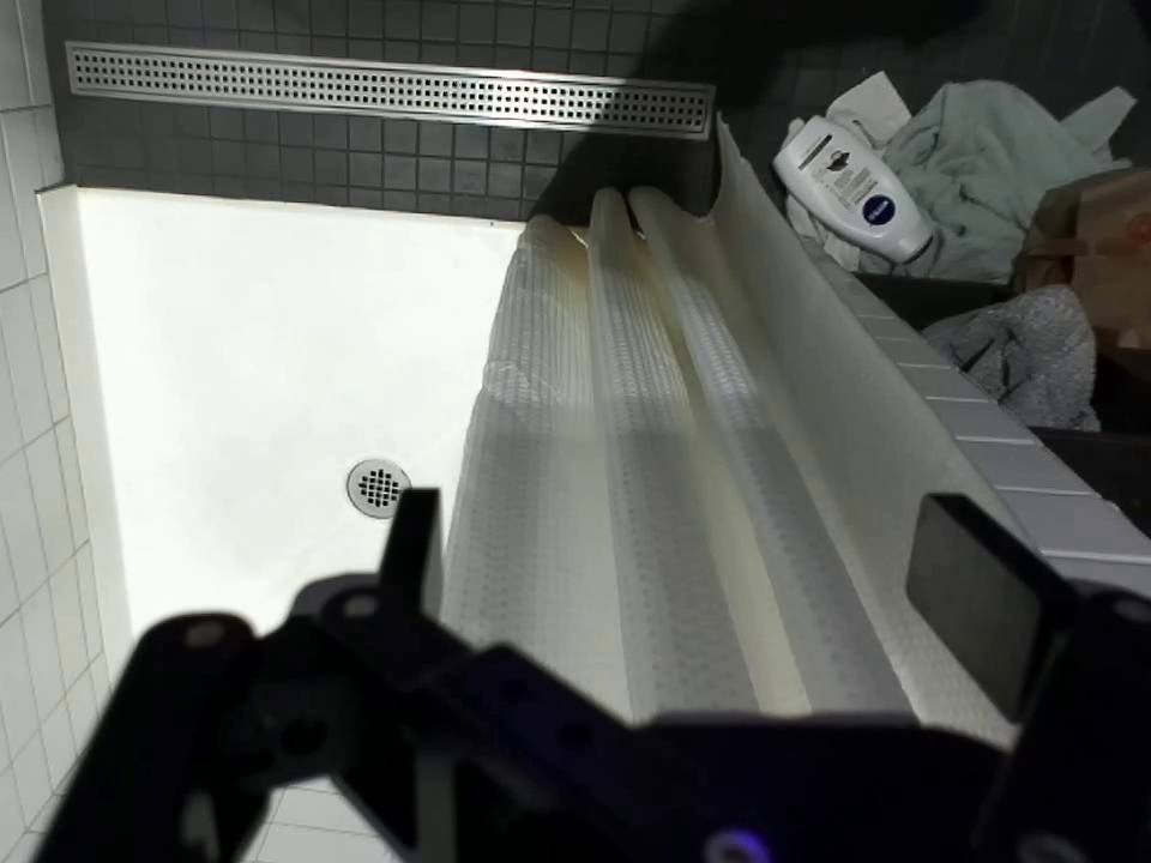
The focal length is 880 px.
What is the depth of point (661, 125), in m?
1.22
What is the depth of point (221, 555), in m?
1.65
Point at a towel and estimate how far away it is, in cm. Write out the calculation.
Location: (983, 151)
Edges: (990, 280), (1003, 83)
Apparent size = √((1003 - 990)² + (280 - 83)²) = 197 px
Physical size ≈ 25.8 cm
Depth = focal length × physical size / apparent size = 880 × 25.8 / 197 = 115.2 cm
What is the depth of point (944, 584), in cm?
15.1
